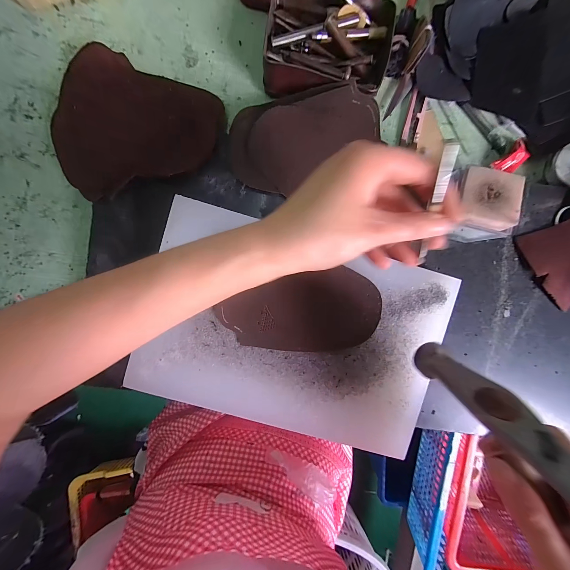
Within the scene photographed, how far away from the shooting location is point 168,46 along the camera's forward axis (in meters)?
0.280

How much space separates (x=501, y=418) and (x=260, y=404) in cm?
19.5

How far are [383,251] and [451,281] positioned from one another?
10.5 centimetres

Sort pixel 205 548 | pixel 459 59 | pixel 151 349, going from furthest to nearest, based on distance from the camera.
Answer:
pixel 459 59
pixel 151 349
pixel 205 548

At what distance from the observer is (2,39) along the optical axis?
0.274 meters

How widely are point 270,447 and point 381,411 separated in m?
0.155

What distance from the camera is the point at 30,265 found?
0.285 m

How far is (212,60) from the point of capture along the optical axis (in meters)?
0.283

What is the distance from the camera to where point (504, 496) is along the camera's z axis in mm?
154

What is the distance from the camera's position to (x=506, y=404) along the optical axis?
133 mm

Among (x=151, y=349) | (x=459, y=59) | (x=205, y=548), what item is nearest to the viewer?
(x=205, y=548)

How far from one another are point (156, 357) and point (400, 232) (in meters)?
0.243

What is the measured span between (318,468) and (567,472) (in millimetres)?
268

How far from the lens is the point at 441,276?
0.808ft

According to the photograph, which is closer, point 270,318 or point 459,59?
point 270,318

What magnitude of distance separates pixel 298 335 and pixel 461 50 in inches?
14.15

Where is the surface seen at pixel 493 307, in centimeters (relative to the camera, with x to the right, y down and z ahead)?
(24.0, 2.6, 27.9)

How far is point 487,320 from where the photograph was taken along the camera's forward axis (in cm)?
28.0

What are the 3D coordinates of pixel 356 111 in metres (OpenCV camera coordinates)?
(0.074, -0.180, 0.251)

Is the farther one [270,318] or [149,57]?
[149,57]

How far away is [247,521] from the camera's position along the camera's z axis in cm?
21.4

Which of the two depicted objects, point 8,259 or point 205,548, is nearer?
point 205,548

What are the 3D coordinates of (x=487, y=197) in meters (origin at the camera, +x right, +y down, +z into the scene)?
(0.180, -0.078, 0.216)
